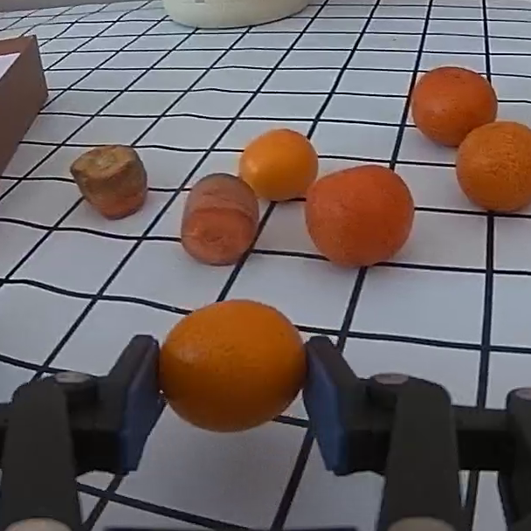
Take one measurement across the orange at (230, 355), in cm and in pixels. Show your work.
Real size: about 2.8 cm
Endpoints: (225, 301), (239, 432)
Size in the image = sqrt((239 - 225)^2 + (432 - 301)^2) = 132 px
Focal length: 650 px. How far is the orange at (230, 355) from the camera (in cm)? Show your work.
Depth = focal length * real size / size in the image = 650 * 2.8 / 132 = 13.8 cm
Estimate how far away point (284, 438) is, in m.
0.175
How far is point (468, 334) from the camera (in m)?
0.200
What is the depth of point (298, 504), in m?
0.155
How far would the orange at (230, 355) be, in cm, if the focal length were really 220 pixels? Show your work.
Depth = focal length * real size / size in the image = 220 * 2.8 / 132 = 4.7 cm
